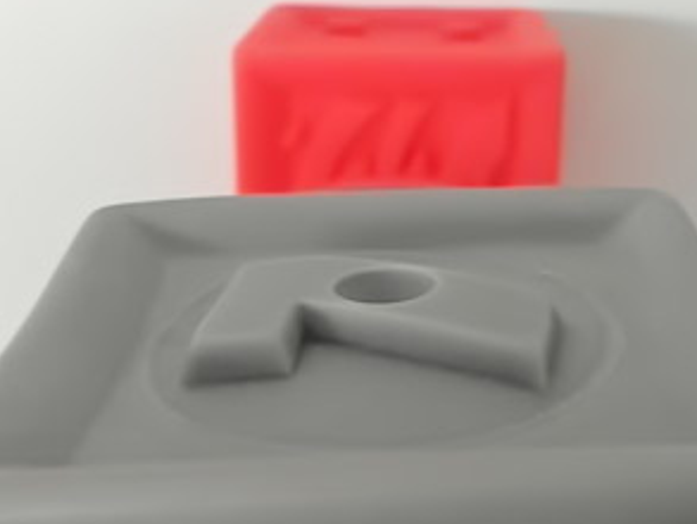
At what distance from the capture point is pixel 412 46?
0.678 ft

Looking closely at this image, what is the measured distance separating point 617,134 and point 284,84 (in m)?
0.082

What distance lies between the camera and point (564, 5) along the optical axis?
23.5 centimetres

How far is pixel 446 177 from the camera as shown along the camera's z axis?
0.199 metres

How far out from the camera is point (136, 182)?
0.253 m

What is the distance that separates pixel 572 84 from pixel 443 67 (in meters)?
0.056

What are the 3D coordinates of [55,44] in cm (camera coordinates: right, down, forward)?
(-5.9, -4.4, 24.4)

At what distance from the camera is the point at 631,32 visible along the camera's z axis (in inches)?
9.30

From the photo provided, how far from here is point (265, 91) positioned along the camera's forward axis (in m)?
0.195

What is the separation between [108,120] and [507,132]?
0.305 feet

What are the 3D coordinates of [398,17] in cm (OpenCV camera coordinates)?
(1.0, -4.7, 23.0)

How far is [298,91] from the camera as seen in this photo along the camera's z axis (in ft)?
0.639

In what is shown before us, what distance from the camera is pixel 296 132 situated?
0.197m

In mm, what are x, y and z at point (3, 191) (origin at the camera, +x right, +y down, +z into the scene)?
(-72, -15, 256)

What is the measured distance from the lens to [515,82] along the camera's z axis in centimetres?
19.2
